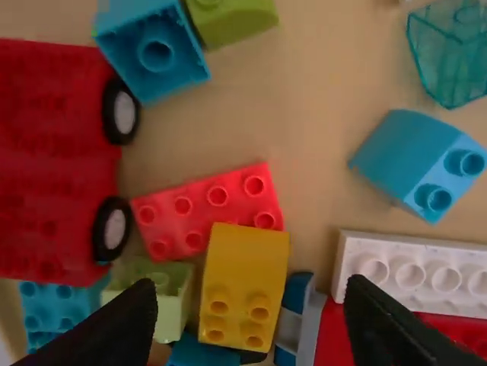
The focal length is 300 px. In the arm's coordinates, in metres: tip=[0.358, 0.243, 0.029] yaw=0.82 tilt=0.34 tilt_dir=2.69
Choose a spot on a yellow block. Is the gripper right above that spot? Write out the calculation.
Yellow block: at (245, 275)
Going straight down, the gripper lands at: (256, 268)
Offset right in the image ≈ -0.004 m
Offset up in the image ≈ -0.003 m
Image right, in the arm's axes = (cos(yaw), sin(yaw)) = (cos(0.82), sin(0.82)) = (0.682, 0.731)
Image up, in the arm's axes = (-sin(yaw), cos(yaw)) = (-0.731, 0.682)
Move = offset right × image right + offset up × image up = -0.004 × (0.682, 0.731) + (-0.003) × (-0.731, 0.682) = (-0.001, -0.005) m
Goal = tip + move = (0.358, 0.243) + (-0.001, -0.005) = (0.357, 0.238) m
Length of the move = √((-0.001)² + (-0.005)²) = 0.005 m
Lined up (within 0.02 m)? 0.005 < 0.02, so yes
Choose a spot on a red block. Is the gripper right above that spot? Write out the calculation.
Red block: at (209, 207)
Going straight down, the gripper lands at: (256, 268)
Offset right in the image ≈ -0.022 m
Offset up in the image ≈ 0.021 m
Image right, in the arm's axes = (cos(yaw), sin(yaw)) = (cos(0.82), sin(0.82)) = (0.682, 0.731)
Image up, in the arm's axes = (-sin(yaw), cos(yaw)) = (-0.731, 0.682)
Move = offset right × image right + offset up × image up = -0.022 × (0.682, 0.731) + 0.021 × (-0.731, 0.682) = (-0.030, -0.002) m
Goal = tip + move = (0.358, 0.243) + (-0.030, -0.002) = (0.328, 0.241) m
Length of the move = √((-0.030)² + (-0.002)²) = 0.030 m
Lined up (within 0.02 m)? 0.030 ≥ 0.02, so no
